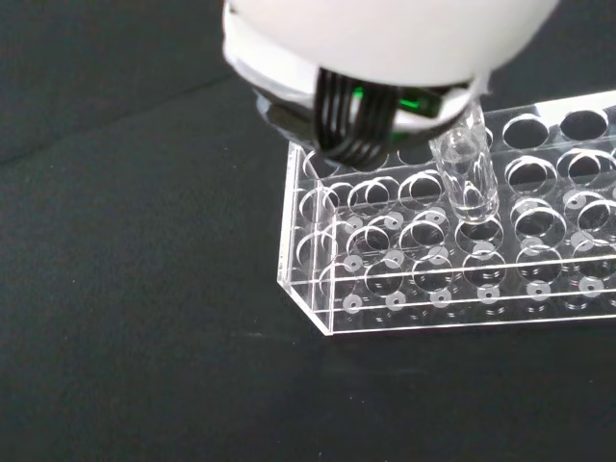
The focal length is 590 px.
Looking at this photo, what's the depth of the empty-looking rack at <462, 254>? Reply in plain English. From the viewpoint of this photo, the empty-looking rack at <462, 254> is 320 mm away.
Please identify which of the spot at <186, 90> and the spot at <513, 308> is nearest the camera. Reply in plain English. Of the spot at <186, 90> and the spot at <513, 308>, the shallower in depth is the spot at <513, 308>.
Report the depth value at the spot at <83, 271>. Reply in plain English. Seen from the camera, the spot at <83, 271> lies at a depth of 405 mm.
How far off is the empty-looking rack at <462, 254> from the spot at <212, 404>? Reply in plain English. The distance separating the spot at <212, 404> and the empty-looking rack at <462, 254> is roughly 162 mm.
